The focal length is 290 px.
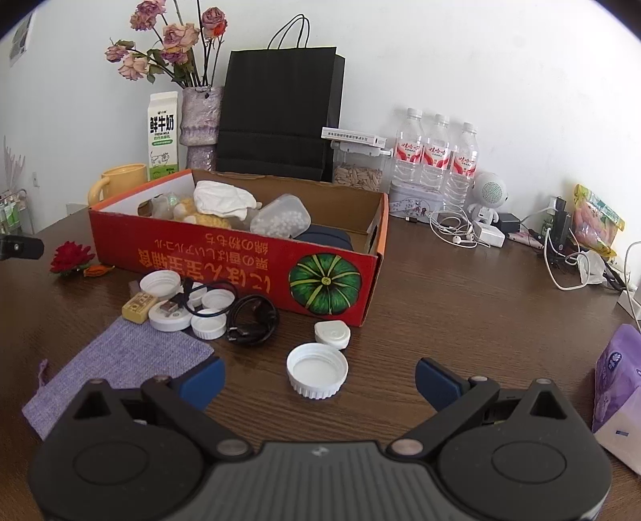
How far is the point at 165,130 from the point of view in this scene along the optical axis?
544 mm

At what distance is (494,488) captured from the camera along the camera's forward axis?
0.04 meters

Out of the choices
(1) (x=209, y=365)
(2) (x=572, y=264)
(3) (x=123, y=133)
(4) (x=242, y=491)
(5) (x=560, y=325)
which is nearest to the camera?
(4) (x=242, y=491)

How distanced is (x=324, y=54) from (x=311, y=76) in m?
0.05

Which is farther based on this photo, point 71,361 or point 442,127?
point 442,127

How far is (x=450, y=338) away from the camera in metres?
0.26

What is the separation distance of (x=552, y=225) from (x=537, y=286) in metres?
0.29

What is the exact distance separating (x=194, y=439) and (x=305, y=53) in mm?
641

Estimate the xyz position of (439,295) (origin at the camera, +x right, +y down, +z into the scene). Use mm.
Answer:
(135, 6, 323)

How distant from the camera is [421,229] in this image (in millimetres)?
515

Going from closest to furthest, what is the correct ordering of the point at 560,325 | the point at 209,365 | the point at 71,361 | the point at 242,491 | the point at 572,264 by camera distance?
the point at 242,491
the point at 209,365
the point at 71,361
the point at 560,325
the point at 572,264

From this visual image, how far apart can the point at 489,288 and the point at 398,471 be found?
373 millimetres

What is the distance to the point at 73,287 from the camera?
0.812 feet

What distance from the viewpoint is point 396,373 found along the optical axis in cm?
21.6

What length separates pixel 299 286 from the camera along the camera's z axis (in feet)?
0.80

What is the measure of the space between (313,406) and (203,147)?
65.0 centimetres

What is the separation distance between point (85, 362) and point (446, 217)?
62.4cm

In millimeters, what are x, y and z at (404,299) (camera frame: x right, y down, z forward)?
(88, 10, 307)

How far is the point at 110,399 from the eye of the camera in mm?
63

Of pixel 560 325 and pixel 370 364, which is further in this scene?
pixel 560 325

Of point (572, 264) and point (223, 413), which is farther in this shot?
point (572, 264)

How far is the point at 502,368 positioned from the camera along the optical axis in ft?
0.75

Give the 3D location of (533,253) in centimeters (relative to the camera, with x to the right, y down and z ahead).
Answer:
(45.7, -7.7, 52.1)
